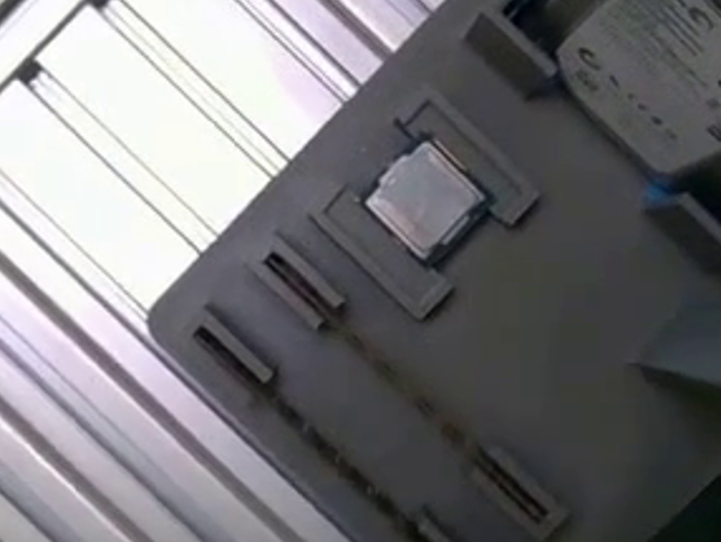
* **the small square silver chip located at (427, 200) breadth:** 1.4 in
* **nearer of the small square silver chip located at (427, 200) and the white label located at (661, 69):** The white label
